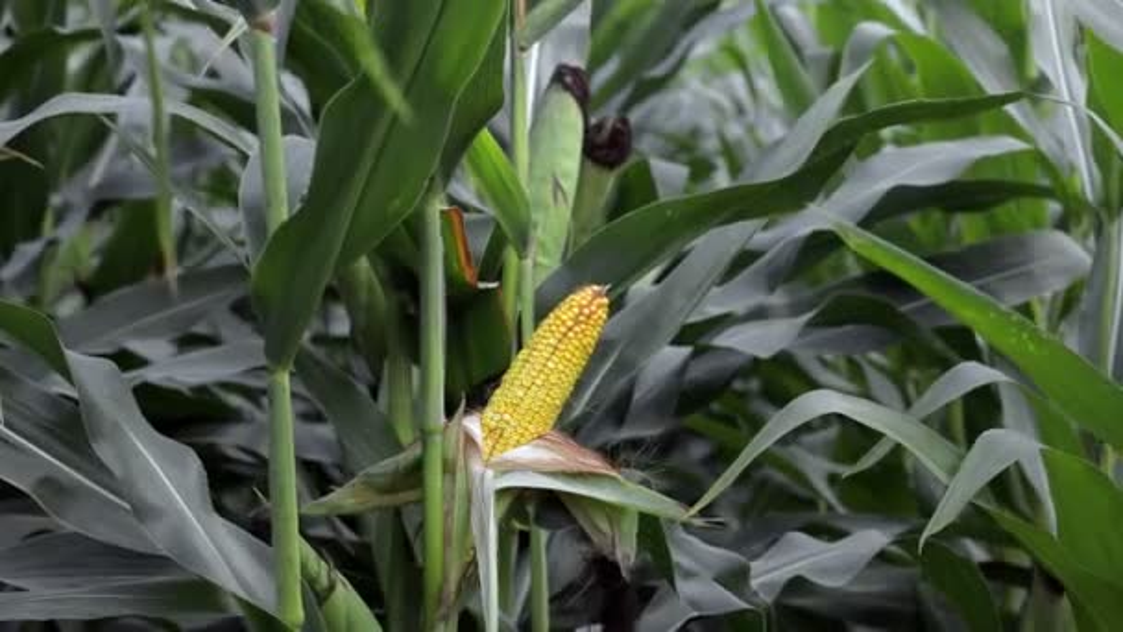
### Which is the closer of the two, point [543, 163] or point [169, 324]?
Point [543, 163]

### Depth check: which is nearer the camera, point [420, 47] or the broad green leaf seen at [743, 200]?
Point [420, 47]

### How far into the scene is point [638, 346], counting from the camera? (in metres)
2.2 m

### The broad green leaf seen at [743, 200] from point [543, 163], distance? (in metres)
0.2 m

